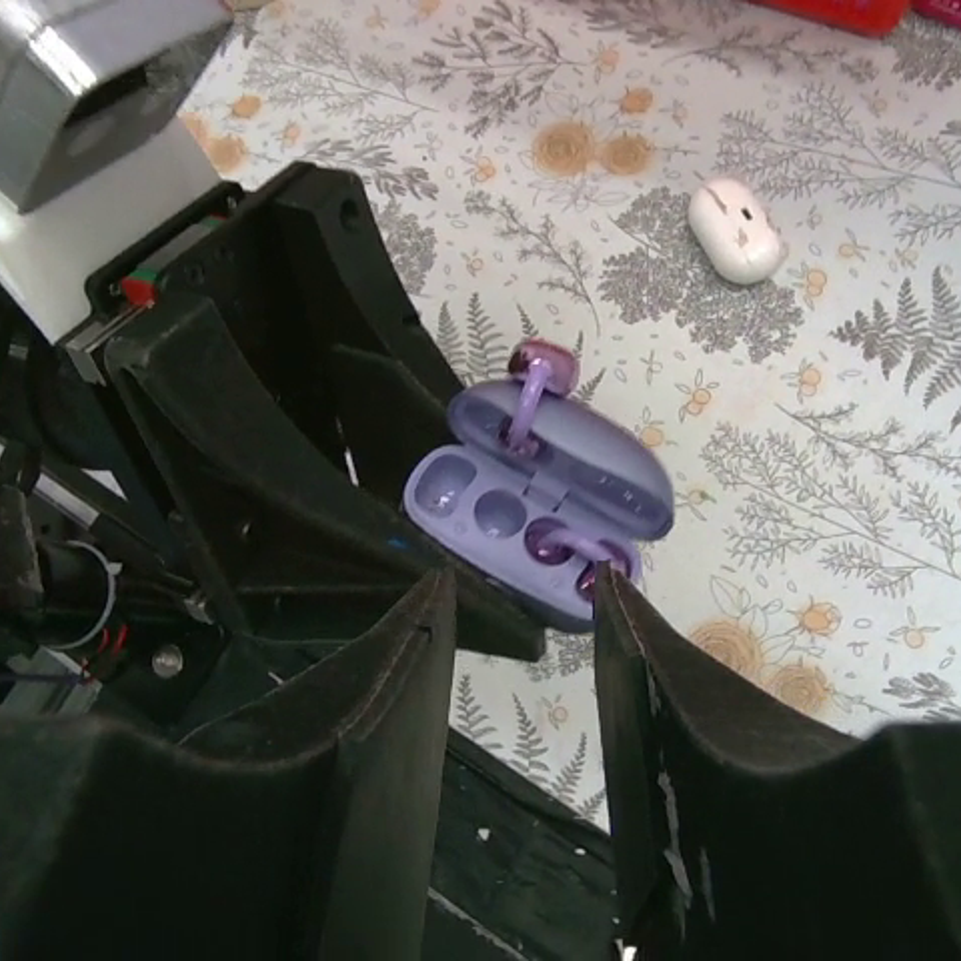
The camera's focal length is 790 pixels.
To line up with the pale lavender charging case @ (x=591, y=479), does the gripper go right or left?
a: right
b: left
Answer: a
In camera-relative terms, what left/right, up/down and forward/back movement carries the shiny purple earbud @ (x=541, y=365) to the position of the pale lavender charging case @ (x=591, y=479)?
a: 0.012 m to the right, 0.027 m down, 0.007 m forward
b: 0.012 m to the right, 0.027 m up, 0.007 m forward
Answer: a
